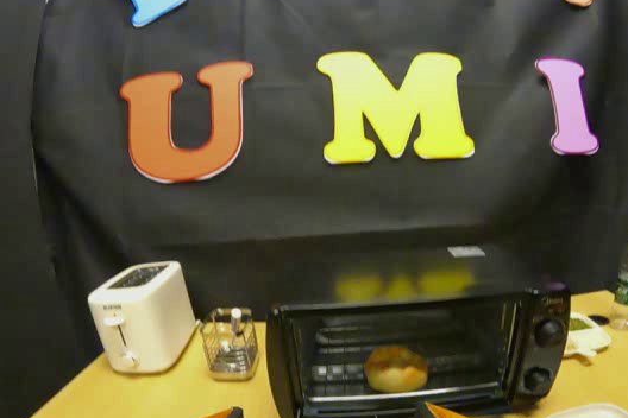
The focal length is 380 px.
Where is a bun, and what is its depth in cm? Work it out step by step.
Pixel: (396, 366)
Edge pixels: (364, 369), (426, 369)
Size in the image = 426 - 364 = 62 px
True size: about 7.0 cm
Depth = focal length * true size / size in the image = 380 * 7.0 / 62 = 42.9 cm
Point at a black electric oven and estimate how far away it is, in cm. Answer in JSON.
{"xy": [450, 306], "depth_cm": 35.7}
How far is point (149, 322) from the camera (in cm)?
51.6
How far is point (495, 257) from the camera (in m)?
0.485
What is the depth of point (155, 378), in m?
0.520
